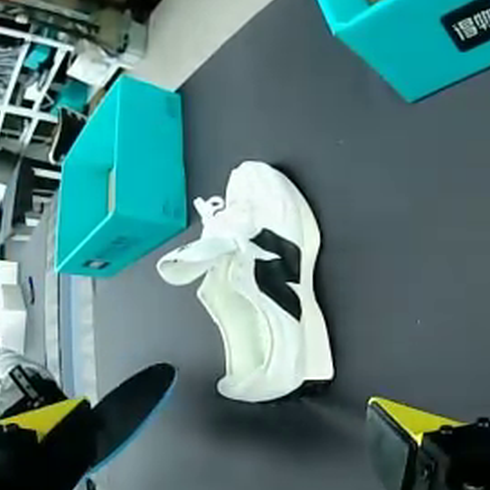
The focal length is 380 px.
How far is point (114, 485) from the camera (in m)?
0.83
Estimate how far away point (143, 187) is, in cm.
60.6
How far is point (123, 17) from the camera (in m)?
2.91
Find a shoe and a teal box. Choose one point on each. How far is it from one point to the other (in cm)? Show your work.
Shoe: pixel (252, 255), depth ≈ 39.4 cm
Teal box: pixel (123, 174), depth ≈ 58.5 cm
Offset in the image plane ≈ 23.9 cm
Depth offset = 58.5 - 39.4 = 19.1 cm
Straight-line distance = sqrt(offset in the image plane^2 + depth offset^2) = sqrt(23.9^2 + 19.1^2) = 30.6 cm
